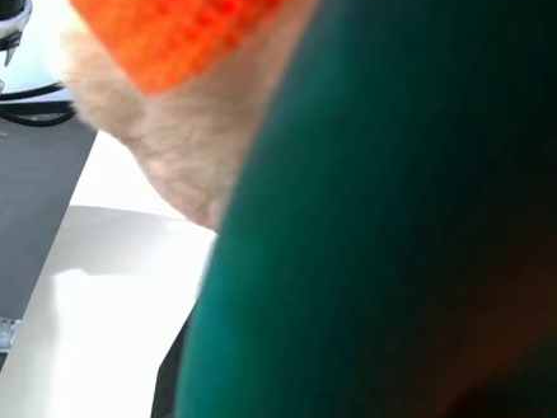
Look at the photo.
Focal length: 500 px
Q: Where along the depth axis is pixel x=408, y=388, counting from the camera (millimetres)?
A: 59 mm.
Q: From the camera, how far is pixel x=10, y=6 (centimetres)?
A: 26.9 cm.
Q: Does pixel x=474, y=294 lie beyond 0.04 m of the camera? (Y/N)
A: Y.
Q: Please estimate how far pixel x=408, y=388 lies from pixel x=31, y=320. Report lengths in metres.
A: 0.306 m.
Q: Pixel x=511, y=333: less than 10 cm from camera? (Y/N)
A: Y.
